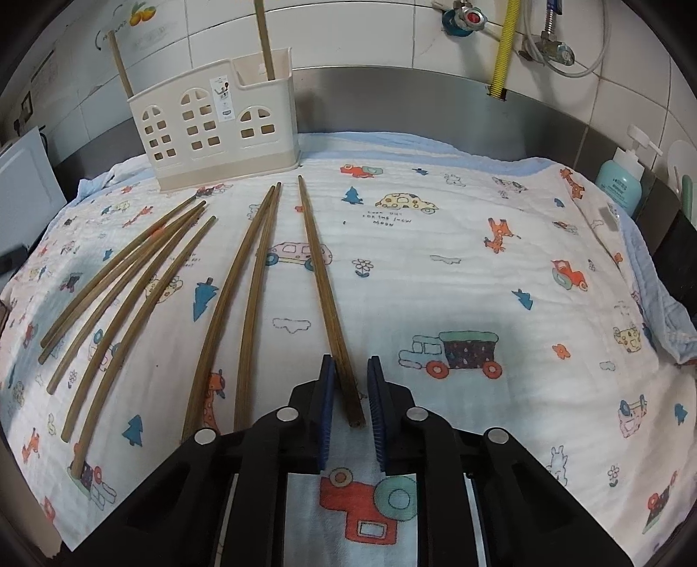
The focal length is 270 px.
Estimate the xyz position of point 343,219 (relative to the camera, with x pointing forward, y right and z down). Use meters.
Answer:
(0.206, -0.003, -0.061)

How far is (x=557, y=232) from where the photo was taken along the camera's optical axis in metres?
0.202

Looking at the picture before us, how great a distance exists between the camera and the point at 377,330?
144mm

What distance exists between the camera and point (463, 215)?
21.0 cm

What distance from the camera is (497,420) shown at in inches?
4.23

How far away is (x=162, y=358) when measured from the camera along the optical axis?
0.130 metres

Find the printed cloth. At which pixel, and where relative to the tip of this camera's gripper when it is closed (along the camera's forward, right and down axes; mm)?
(436, 271), offset (41, 57, -53)

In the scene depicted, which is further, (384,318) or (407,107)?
(407,107)

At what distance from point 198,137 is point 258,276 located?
198mm

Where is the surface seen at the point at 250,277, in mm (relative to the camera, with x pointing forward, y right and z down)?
(169, -64, -13)

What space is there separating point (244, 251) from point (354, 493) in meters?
0.165

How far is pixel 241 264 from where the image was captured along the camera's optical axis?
6.90 inches

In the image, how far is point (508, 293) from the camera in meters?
0.157

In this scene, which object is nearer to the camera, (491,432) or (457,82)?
(491,432)

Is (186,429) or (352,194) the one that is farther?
(352,194)

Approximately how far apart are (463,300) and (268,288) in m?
0.122

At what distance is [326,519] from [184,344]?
122mm

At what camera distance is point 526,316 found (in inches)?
5.70
